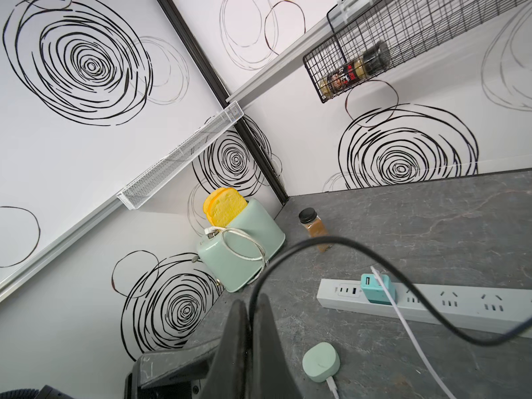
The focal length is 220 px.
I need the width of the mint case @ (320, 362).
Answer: Roughly 0.061 meters.
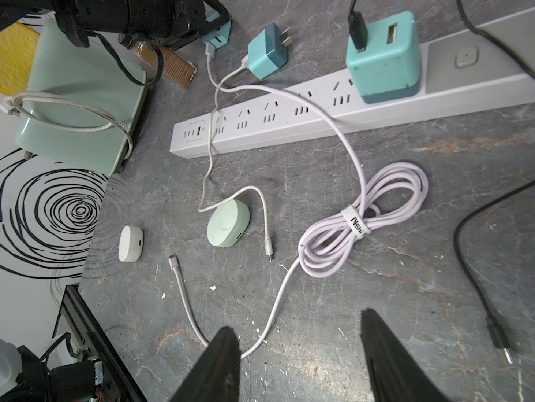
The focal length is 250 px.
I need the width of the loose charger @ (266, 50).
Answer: Roughly 0.063 meters.
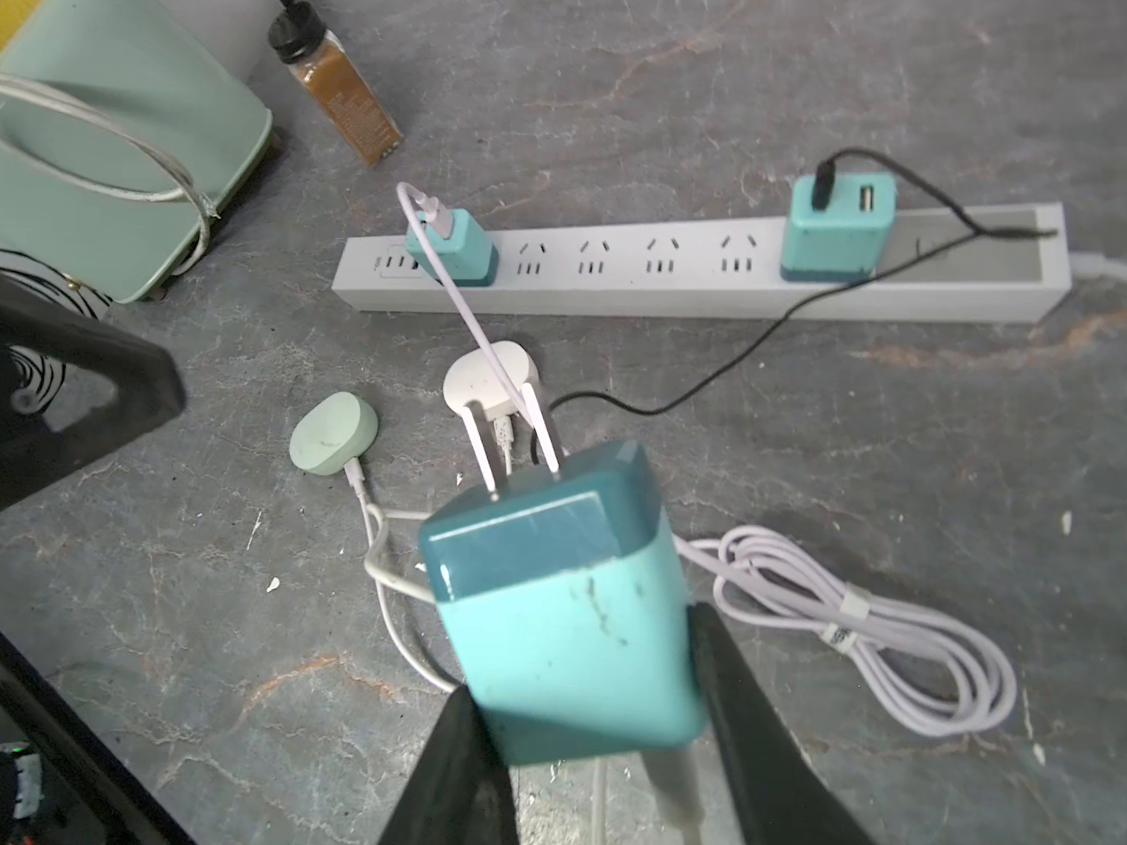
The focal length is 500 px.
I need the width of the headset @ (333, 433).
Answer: Roughly 0.062 meters.
